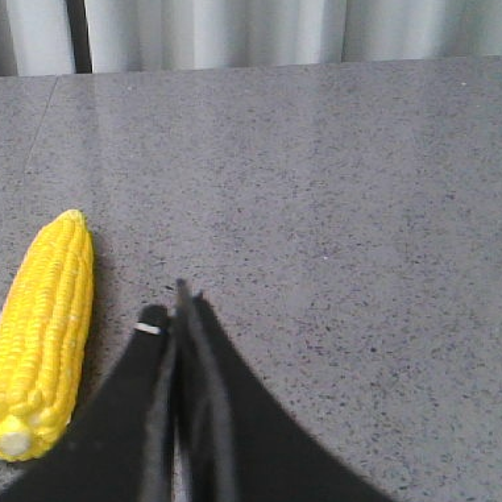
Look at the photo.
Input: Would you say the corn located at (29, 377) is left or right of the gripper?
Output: left
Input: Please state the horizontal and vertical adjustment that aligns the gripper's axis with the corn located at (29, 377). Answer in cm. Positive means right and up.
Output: (-6.6, -11.7)
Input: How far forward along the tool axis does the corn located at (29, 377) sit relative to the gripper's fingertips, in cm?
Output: 14.4
